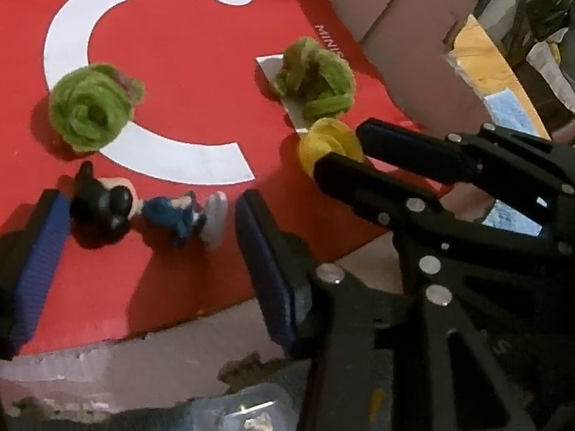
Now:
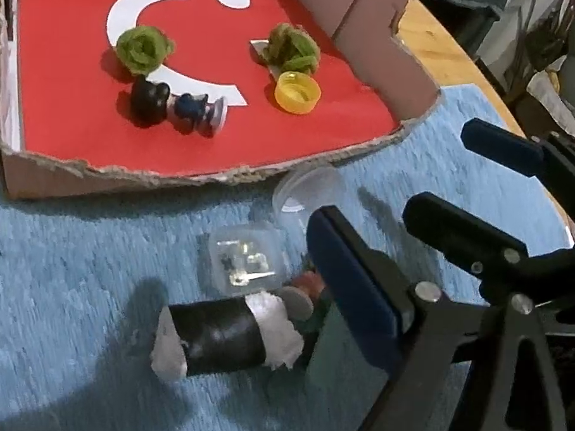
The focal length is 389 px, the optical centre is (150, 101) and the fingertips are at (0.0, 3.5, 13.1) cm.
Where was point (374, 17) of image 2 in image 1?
[423, 24]
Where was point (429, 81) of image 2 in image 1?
[482, 109]
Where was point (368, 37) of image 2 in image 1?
[413, 48]
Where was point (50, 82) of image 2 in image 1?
out of view
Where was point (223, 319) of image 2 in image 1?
out of view
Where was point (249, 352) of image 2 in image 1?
out of view
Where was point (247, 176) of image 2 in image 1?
[255, 366]
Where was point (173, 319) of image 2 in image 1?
out of view
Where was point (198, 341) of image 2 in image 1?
out of view
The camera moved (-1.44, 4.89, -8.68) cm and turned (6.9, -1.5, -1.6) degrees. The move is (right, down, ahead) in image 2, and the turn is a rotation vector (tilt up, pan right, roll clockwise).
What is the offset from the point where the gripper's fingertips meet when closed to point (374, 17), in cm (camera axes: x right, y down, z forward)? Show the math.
Same point in image 1: (423, 24)
Lens distortion: too large to triangulate
Depth: about 27.0 cm
Right of the camera: about 18.0 cm
Down from the camera: about -6.8 cm
Offset = (right, down, depth) - fingertips = (18.0, -6.8, 27.0) - (0.0, 3.5, 13.1) = (18.0, -10.3, 13.9) cm
Would closing now pinch that exact spot? no
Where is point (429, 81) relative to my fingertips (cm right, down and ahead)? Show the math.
Same point in image 1: (482, 109)
Lens distortion: too large to triangulate
Depth: about 22.1 cm
Right of the camera: about 19.6 cm
Down from the camera: about -1.4 cm
Offset = (right, down, depth) - fingertips = (19.6, -1.4, 22.1) - (0.0, 3.5, 13.1) = (19.6, -4.9, 9.0) cm
Would closing now pinch that exact spot? no
